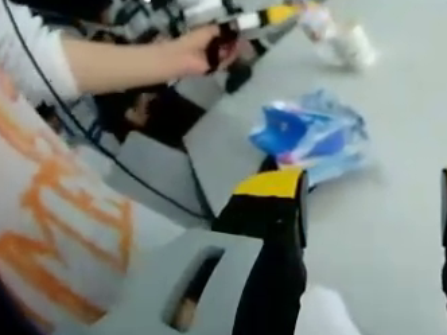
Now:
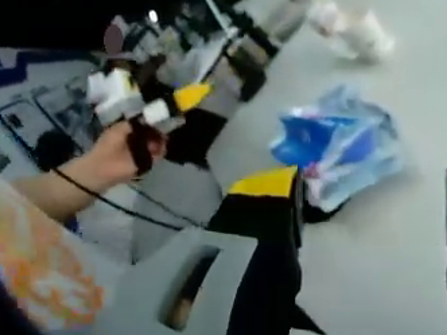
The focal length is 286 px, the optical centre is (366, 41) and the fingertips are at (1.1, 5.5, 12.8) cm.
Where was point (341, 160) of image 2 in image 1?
[313, 151]
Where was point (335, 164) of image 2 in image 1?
[307, 155]
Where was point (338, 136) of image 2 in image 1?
[313, 130]
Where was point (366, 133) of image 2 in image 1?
[339, 132]
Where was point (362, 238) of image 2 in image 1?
[324, 224]
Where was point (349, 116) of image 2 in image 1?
[326, 115]
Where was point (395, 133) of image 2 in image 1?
[365, 135]
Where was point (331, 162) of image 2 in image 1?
[304, 152]
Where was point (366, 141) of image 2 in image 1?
[338, 138]
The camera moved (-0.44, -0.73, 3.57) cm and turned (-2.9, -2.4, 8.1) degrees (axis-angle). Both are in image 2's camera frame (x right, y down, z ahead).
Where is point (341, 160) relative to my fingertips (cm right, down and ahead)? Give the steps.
Match in image 1: (313, 151)
Lens distortion: too large to triangulate
Depth ≈ 29.6 cm
Right of the camera ≈ -2.8 cm
Down from the camera ≈ 13.1 cm
Offset = (right, down, depth) - fingertips = (-2.8, 13.1, 29.6) - (1.1, 5.5, 12.8) = (-3.9, 7.6, 16.8) cm
Between the fingers? no
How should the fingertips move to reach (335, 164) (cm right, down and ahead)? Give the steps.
Match in image 1: (307, 155)
Lens distortion: large, but it mostly cancels out here
Without the rotation = (307, 155) rotated by (2.9, 2.4, -8.1) degrees = (336, 144)
Disparity in y = 144 - 164 = -20 px
Pixels from centre = 144 - 41 = 103 px
Depth = (focal length · move down - pixels from centre · move ahead) / disparity = (286 · (-0.73) - 103 · 3.57) / (-20) = (-208.78 - 367.71) / (-20) = -576.49 / (-20) = 28.8 cm
Right of the camera ≈ -3.4 cm
Down from the camera ≈ 13.4 cm
Offset = (right, down, depth) - fingertips = (-3.4, 13.4, 28.8) - (1.1, 5.5, 12.8) = (-4.5, 7.9, 16.0) cm
Between the fingers? no
